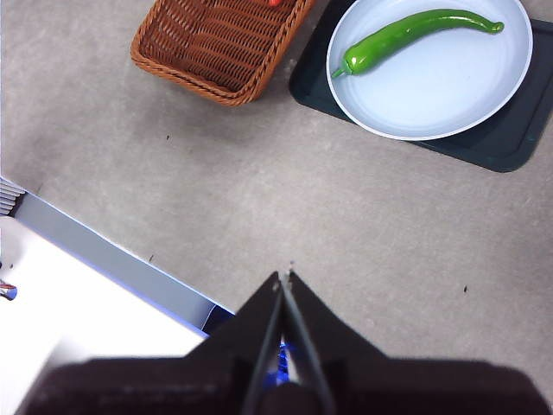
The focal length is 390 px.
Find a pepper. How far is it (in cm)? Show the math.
Location: (407, 35)
Endpoints: (343, 57), (480, 16)
Span in pixels = sqrt((480 - 343)**2 + (57 - 16)**2) = 143 px
True span ~ 14.2 cm
Distance = focal length * true span / span in pixels = 390 * 14.2 / 143 = 38.7 cm
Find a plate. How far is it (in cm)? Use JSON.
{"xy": [432, 95], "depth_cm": 41.0}
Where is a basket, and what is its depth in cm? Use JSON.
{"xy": [215, 43], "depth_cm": 51.1}
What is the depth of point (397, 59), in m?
0.431
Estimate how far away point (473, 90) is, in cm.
39.7
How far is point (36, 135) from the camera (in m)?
0.583
